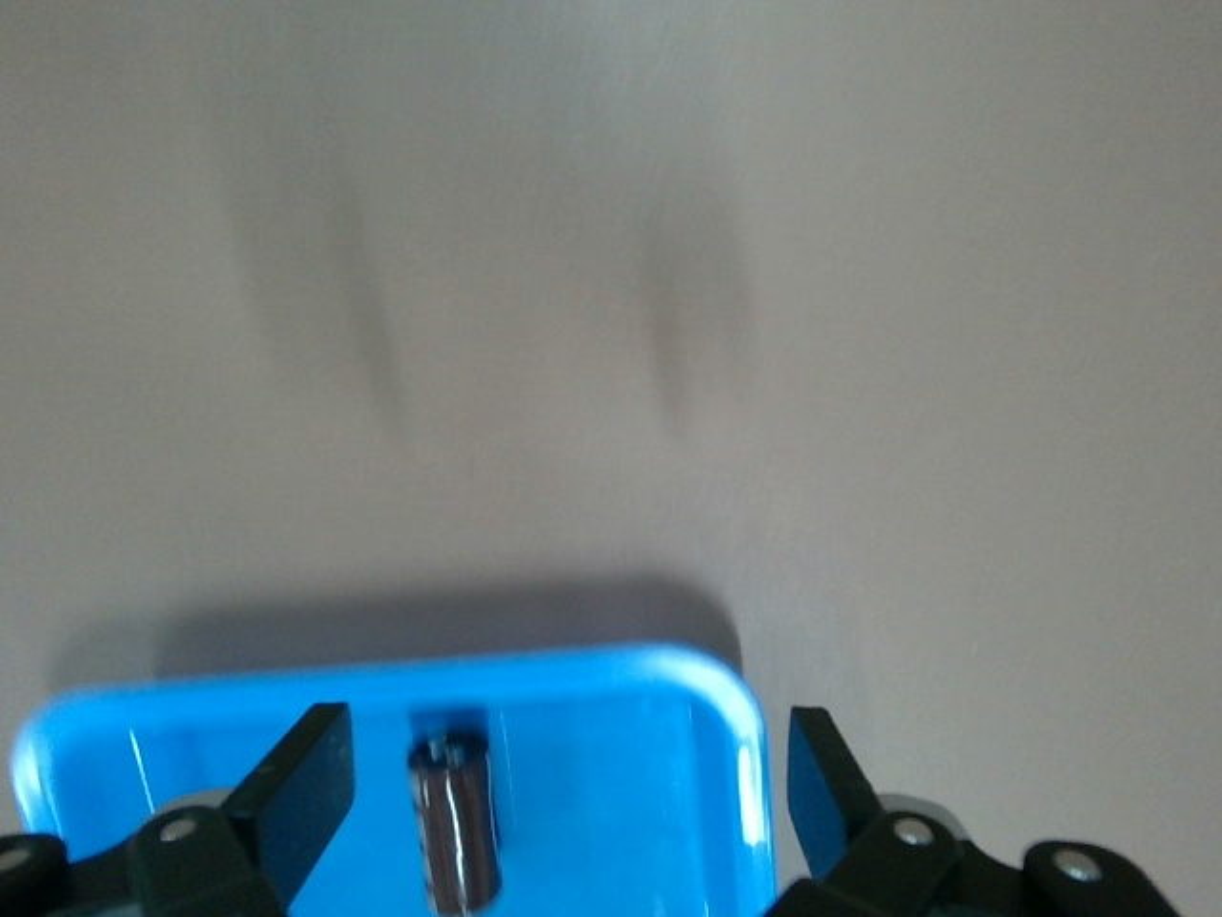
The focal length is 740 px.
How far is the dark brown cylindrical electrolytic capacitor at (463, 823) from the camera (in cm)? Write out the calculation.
True span ≈ 2.4 cm
Edge pixels: (420, 827), (490, 821)
Apparent span = √((490 - 420)² + (827 - 821)²) = 70 px
Depth = focal length × true span / apparent span = 740 × 2.4 / 70 = 25.4 cm
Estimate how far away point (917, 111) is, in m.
0.23
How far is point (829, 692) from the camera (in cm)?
27.7
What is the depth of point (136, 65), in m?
0.23
